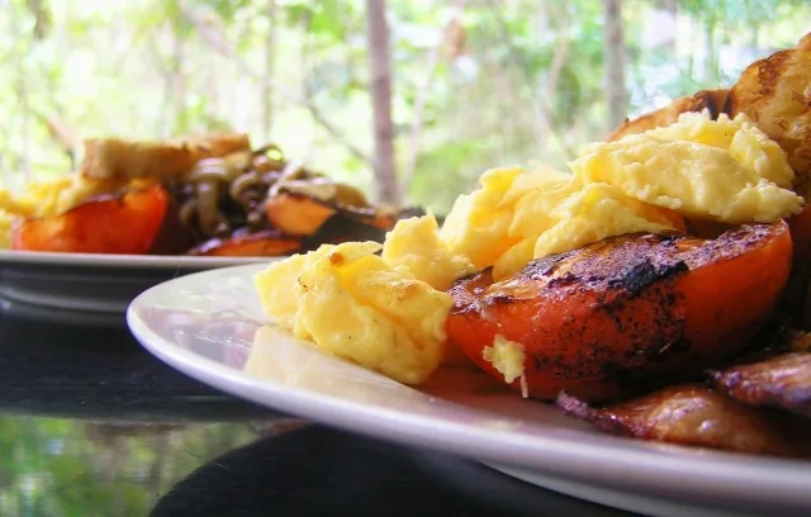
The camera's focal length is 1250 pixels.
Please estimate the real-world length of the roasted tomato wedge at 625,309, taking its longest visible dimension. I need it in centimeters. No need to be exact. Reply in plain English. Answer: That's around 7 centimetres.
Of the two, the roasted tomato wedge at 625,309 and the fluffy scrambled egg pile at 518,235, which one is farther back? Reply in plain English. Answer: The fluffy scrambled egg pile is farther.
How far back from the lens is the toasted bread slice at 155,156 (centimeters)? No need to be exact. Reply in plain English. Answer: The camera is 53 centimetres from the toasted bread slice at 155,156.
